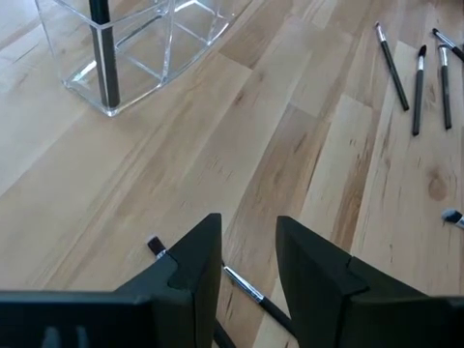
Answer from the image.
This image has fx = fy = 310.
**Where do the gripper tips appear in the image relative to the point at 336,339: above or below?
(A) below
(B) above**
B

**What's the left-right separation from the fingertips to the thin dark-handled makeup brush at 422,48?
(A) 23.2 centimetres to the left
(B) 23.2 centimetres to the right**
B

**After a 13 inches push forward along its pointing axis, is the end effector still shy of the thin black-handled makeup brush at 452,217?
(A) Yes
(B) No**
B

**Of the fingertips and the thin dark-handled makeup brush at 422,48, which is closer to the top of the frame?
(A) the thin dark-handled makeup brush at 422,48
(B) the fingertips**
A

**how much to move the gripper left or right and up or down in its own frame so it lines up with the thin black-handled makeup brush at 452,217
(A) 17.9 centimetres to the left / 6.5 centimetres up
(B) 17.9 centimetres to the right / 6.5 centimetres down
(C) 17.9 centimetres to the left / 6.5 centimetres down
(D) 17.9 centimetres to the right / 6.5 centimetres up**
B

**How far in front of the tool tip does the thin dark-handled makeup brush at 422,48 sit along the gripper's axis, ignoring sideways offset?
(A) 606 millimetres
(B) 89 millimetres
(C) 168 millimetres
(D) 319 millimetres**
D

